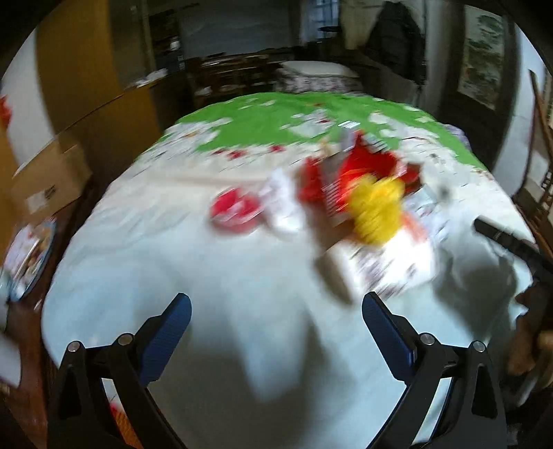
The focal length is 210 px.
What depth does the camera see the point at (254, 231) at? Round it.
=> Roughly 9 inches.
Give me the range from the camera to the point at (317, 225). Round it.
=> Roughly 9 inches.
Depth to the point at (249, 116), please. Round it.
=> Roughly 19 inches.
